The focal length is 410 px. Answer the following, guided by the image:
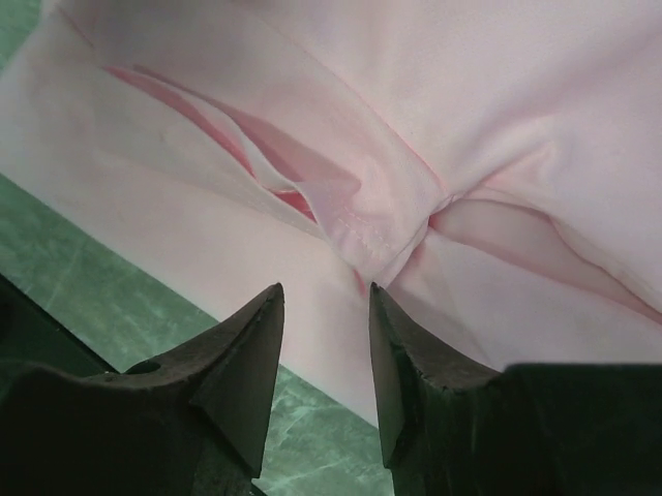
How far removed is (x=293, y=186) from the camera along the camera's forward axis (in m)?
0.173

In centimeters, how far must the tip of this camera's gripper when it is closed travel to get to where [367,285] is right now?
3.8

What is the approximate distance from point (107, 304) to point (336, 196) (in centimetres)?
15.7

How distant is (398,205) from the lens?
16.9 centimetres

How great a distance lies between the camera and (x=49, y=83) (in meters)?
0.204

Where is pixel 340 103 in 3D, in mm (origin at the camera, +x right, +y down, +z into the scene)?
(1, -59, 168)

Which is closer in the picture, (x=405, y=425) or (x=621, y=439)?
(x=621, y=439)

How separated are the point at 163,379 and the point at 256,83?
0.146 meters

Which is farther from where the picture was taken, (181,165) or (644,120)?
(181,165)

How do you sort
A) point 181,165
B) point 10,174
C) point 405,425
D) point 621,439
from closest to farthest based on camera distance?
point 621,439
point 405,425
point 181,165
point 10,174

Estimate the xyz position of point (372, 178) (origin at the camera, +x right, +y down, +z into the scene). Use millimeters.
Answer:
(14, -28, 171)

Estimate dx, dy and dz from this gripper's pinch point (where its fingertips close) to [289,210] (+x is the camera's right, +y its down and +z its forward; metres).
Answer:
(-0.017, -0.034, 0.031)

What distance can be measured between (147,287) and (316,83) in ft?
0.471

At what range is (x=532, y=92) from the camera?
153 millimetres

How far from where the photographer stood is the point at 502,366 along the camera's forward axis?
0.174m

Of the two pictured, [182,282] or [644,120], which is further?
[182,282]

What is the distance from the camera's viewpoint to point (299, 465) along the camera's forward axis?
222 millimetres

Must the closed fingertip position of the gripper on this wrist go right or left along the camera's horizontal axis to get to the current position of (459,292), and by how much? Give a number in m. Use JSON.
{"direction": "right", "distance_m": 0.058}

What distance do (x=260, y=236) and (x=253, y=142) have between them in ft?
0.145

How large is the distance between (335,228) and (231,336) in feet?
0.288

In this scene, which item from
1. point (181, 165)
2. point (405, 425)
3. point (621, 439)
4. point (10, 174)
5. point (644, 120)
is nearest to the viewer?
point (621, 439)

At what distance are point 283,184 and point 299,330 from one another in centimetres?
7.2

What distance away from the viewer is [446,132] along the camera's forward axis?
0.524ft

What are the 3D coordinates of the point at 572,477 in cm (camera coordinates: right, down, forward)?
(1.6, 1.6, 2.8)

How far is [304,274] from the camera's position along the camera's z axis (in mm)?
192

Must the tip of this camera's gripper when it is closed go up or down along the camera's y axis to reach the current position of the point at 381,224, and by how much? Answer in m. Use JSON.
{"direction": "up", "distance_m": 0.027}

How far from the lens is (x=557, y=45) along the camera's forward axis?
0.148 m
